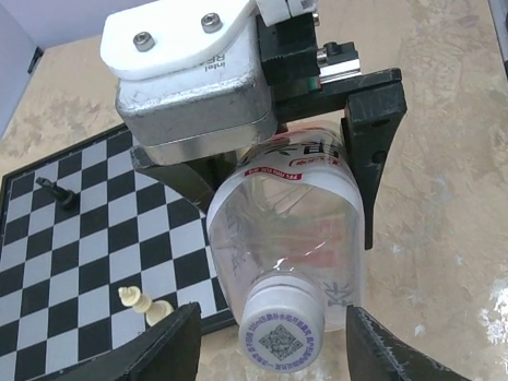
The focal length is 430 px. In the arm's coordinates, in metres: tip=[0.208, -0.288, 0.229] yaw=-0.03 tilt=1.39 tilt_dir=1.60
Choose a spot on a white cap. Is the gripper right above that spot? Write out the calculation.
White cap: pixel (281, 330)
Spot straight below the gripper: (271, 318)
Error right in the picture ≈ 0.004 m
Error up in the picture ≈ -0.005 m
Picture right, in the arm's axes = (cos(yaw), sin(yaw)) = (cos(-0.03), sin(-0.03)) = (1.000, -0.030)
Picture up, in the arm's axes = (-sin(yaw), cos(yaw)) = (0.030, 1.000)
Move = error right × picture right + error up × picture up = 0.004 × (1.000, -0.030) + (-0.005) × (0.030, 1.000) = (0.004, -0.005) m
Target = tip + move = (0.208, -0.288) + (0.004, -0.005) = (0.212, -0.293) m
Length of the move = √(0.004² + (-0.005)²) = 0.006 m
Lined up (within 0.02 m)? 0.006 < 0.02, so yes
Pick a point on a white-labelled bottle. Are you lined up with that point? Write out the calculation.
White-labelled bottle: pixel (288, 217)
Spot straight below the gripper: (271, 318)
Error right in the picture ≈ 0.002 m
Error up in the picture ≈ 0.050 m
Picture right, in the arm's axes = (cos(yaw), sin(yaw)) = (cos(-0.03), sin(-0.03)) = (1.000, -0.030)
Picture up, in the arm's axes = (-sin(yaw), cos(yaw)) = (0.030, 1.000)
Move = error right × picture right + error up × picture up = 0.002 × (1.000, -0.030) + 0.050 × (0.030, 1.000) = (0.004, 0.050) m
Target = tip + move = (0.208, -0.288) + (0.004, 0.050) = (0.212, -0.238) m
Length of the move = √(0.004² + 0.050²) = 0.050 m
Lined up (within 0.02 m)? 0.050 ≥ 0.02, so no
